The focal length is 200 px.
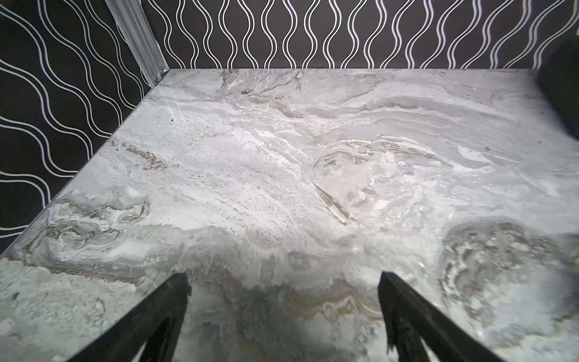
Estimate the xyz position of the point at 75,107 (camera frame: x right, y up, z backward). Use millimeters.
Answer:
(-269, 76, -258)

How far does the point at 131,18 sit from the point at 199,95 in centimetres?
16.6

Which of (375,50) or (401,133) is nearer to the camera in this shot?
(401,133)

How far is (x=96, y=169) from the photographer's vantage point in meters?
0.25

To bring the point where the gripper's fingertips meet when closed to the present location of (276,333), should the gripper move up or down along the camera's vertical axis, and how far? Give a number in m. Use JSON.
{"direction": "down", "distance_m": 0.054}

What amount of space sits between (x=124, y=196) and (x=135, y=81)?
0.23 metres

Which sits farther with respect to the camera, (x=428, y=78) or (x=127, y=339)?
(x=428, y=78)

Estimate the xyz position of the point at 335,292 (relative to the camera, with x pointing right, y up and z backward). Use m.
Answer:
(0.038, -0.086, -0.154)

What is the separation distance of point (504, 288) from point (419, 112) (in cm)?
22.1

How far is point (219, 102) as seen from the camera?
329mm

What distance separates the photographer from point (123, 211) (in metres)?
0.20

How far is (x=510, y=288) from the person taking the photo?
0.15 meters

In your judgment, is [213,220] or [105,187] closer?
[213,220]

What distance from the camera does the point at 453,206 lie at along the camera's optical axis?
0.649 ft

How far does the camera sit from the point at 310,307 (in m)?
0.15

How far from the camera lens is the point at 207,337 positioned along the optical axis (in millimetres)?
139

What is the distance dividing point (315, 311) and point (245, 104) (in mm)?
277

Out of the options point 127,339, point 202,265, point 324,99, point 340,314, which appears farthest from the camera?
point 324,99

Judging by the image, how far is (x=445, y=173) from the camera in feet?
0.74

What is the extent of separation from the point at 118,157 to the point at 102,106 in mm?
91

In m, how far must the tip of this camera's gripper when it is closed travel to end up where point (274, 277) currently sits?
0.07

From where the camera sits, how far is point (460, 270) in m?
0.16

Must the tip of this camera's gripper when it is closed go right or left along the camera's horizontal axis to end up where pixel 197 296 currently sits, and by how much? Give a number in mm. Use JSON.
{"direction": "left", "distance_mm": 67}

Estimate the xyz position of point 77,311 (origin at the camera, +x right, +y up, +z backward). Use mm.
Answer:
(-155, -98, -150)

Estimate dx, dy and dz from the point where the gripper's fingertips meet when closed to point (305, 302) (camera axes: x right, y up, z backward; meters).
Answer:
(0.015, -0.041, -0.055)

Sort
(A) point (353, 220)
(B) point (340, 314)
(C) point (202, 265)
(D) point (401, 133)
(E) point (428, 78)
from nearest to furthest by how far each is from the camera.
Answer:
(B) point (340, 314), (C) point (202, 265), (A) point (353, 220), (D) point (401, 133), (E) point (428, 78)

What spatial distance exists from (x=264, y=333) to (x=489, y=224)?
21.5 cm
